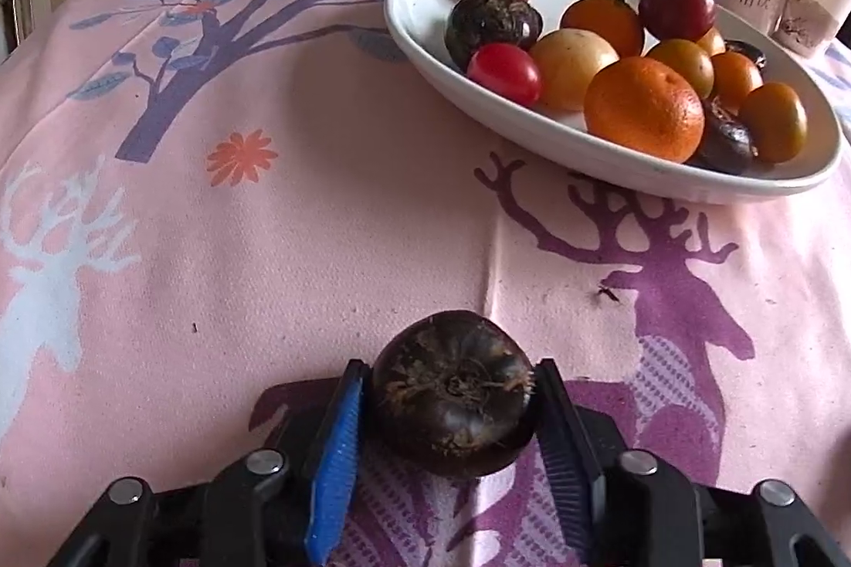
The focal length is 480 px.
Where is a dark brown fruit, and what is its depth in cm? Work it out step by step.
Position in the image: (449, 383)
Edge pixels: (389, 343), (521, 450)
Apparent size = √((521 - 389)² + (450 - 343)²) = 170 px
Physical size ≈ 4.0 cm
Distance = focal length × physical size / apparent size = 480 × 4.0 / 170 = 11.3 cm
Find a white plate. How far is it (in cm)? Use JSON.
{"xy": [419, 3], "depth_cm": 23.4}
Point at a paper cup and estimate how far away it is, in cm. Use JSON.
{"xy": [818, 7], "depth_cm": 27.7}
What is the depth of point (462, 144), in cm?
19.2
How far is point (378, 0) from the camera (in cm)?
28.3
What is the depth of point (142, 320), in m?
0.134
